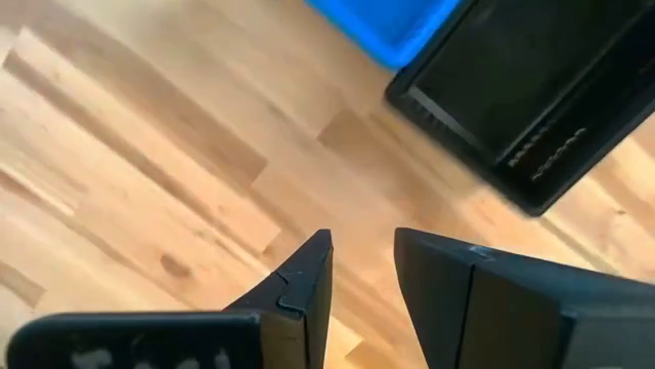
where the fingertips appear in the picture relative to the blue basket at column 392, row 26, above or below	below
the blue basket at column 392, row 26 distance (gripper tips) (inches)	8.4
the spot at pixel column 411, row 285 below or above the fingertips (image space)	below
